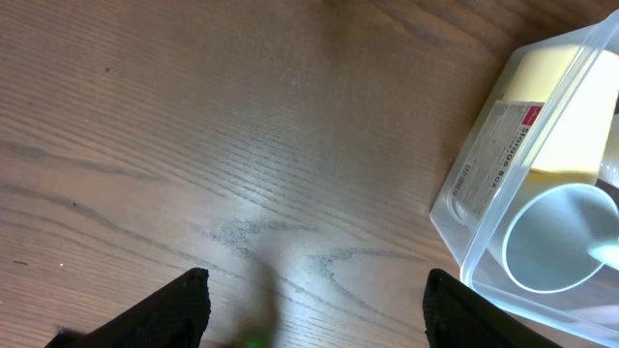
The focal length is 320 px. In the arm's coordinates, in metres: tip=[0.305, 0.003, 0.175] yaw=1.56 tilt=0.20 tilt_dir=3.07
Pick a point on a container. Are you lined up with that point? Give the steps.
Container: at (566, 93)
Going straight down, the gripper lands at: (308, 158)
Gap right in the image: about 0.137 m
Gap up in the image: about 0.058 m
Image right, in the arm's axes = (cos(yaw), sin(yaw)) = (cos(1.56), sin(1.56)) = (0.011, 1.000)
Image up, in the arm's axes = (-sin(yaw), cos(yaw)) = (-1.000, 0.011)
Move = gap right * image right + gap up * image up = 0.137 * (0.011, 1.000) + 0.058 * (-1.000, 0.011) = (-0.056, 0.138) m
Target = tip + move = (0.305, 0.003) + (-0.056, 0.138) = (0.249, 0.141) m
Distance to move = sqrt((-0.056)^2 + 0.138^2) = 0.149 m
Lined up (within 0.02 m)? 0.149 >= 0.02, so no
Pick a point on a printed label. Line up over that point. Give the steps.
Printed label: at (513, 116)
Going straight down, the gripper lands at: (308, 158)
Gap right in the image: about 0.137 m
Gap up in the image: about 0.042 m
Image right, in the arm's axes = (cos(yaw), sin(yaw)) = (cos(1.56), sin(1.56)) = (0.011, 1.000)
Image up, in the arm's axes = (-sin(yaw), cos(yaw)) = (-1.000, 0.011)
Move = gap right * image right + gap up * image up = 0.137 * (0.011, 1.000) + 0.042 * (-1.000, 0.011) = (-0.040, 0.137) m
Target = tip + move = (0.305, 0.003) + (-0.040, 0.137) = (0.265, 0.140) m
Distance to move = sqrt((-0.040)^2 + 0.137^2) = 0.143 m
Already lined up (within 0.02 m)? 0.143 >= 0.02, so no
